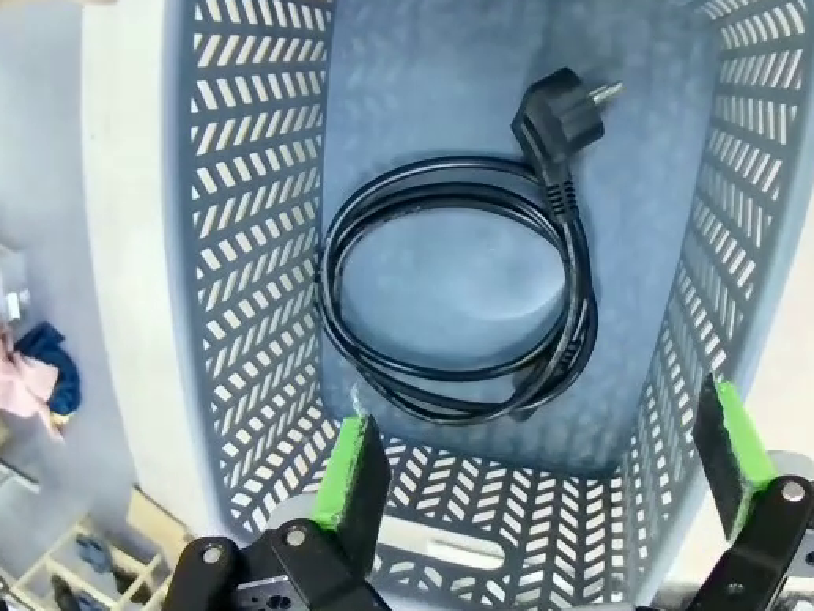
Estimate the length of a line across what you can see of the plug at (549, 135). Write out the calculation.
True size ≈ 3.4 cm
Edge pixels: (512, 121), (583, 148)
Size in pixels = √((583 − 512)² + (148 − 121)²) = 76 px
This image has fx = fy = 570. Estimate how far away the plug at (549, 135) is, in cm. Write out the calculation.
Distance from the camera = focal length × true size ÷ size in pixels = 570 × 3.4 ÷ 76 = 25.5 cm
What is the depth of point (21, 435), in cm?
222.1
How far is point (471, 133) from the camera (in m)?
0.289
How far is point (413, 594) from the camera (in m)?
0.261
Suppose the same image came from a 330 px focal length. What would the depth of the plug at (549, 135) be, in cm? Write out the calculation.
Distance from the camera = focal length × true size ÷ size in pixels = 330 × 3.4 ÷ 76 = 14.8 cm
